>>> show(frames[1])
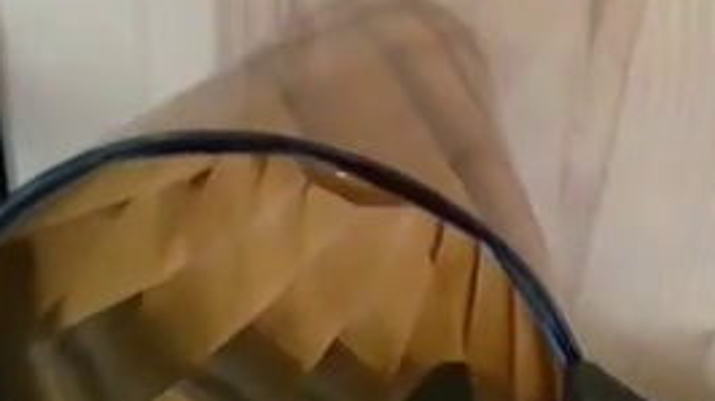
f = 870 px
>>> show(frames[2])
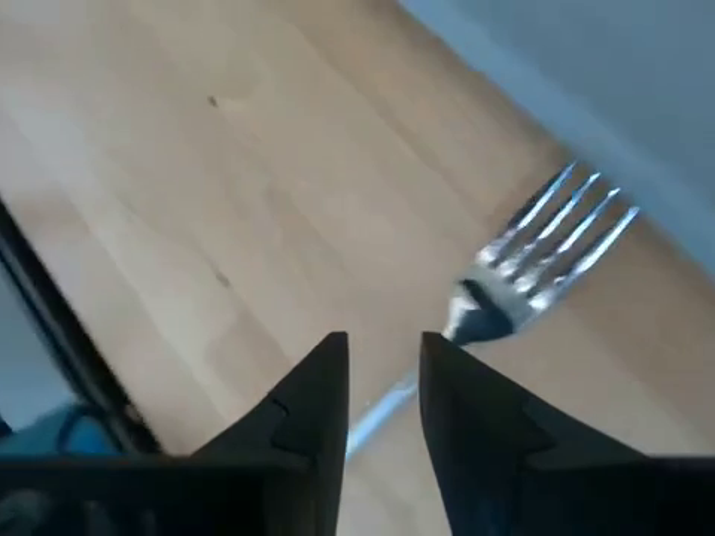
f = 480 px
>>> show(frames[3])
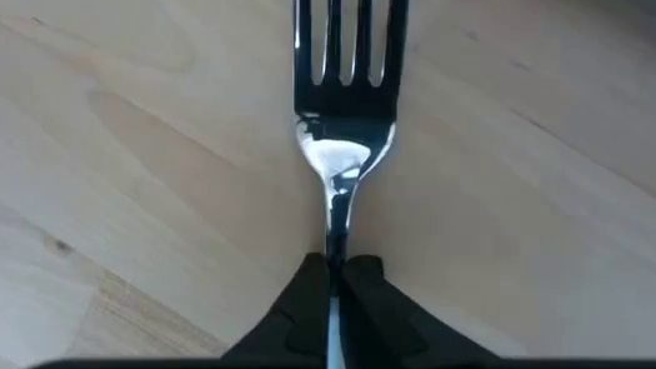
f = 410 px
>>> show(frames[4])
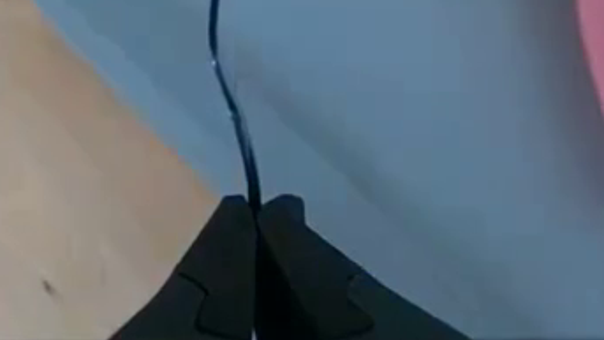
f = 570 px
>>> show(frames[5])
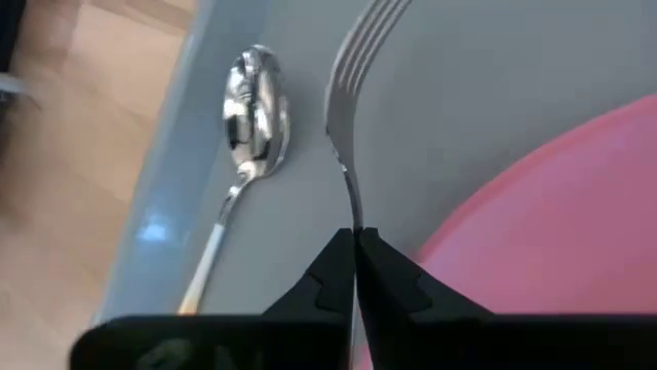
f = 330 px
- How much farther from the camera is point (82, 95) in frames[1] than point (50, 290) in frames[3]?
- 17.2 cm
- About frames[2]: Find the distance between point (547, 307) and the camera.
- About 15.4 cm
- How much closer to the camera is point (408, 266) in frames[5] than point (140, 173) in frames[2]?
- 15.2 cm
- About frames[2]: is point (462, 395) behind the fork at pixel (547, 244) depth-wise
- No
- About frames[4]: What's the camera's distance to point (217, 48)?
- About 16.8 cm
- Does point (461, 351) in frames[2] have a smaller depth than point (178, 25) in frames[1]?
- Yes
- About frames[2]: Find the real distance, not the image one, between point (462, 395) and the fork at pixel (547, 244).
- About 8.9 cm
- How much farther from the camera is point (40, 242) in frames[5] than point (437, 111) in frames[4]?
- 5.4 cm
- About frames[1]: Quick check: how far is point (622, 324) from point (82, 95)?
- About 18.9 cm
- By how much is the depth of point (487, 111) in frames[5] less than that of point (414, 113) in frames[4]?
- 5.1 cm
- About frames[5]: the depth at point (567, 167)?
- About 9.5 cm
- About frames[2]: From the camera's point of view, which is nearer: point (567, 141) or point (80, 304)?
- Point (567, 141)
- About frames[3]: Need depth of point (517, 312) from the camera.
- About 10.5 cm
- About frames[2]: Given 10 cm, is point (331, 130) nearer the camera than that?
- No
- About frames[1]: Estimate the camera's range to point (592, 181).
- About 26.1 cm
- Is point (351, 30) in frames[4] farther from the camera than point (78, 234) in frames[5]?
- No
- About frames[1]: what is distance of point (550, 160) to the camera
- About 26.1 cm
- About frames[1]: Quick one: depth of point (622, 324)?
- About 28.1 cm
